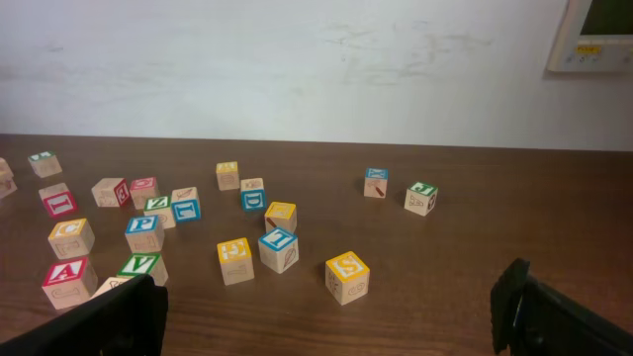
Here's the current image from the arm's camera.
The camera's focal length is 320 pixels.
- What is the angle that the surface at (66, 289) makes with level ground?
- 88°
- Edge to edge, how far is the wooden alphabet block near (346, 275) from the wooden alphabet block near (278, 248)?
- 0.05 m
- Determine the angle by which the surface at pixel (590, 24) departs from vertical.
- 0°
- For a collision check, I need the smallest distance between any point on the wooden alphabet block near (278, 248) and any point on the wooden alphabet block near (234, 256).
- 0.01 m
